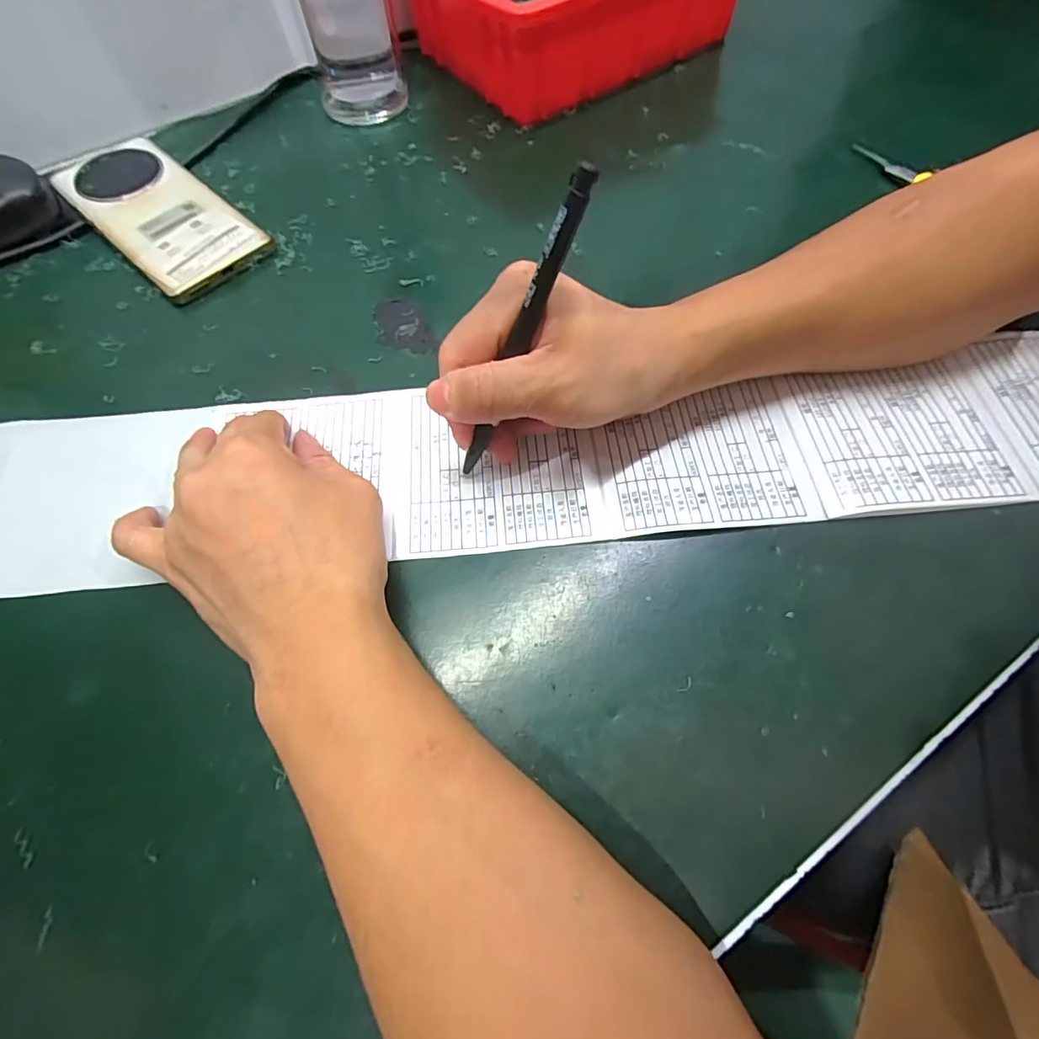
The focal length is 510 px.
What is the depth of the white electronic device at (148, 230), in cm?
34.7
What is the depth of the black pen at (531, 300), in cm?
21.3
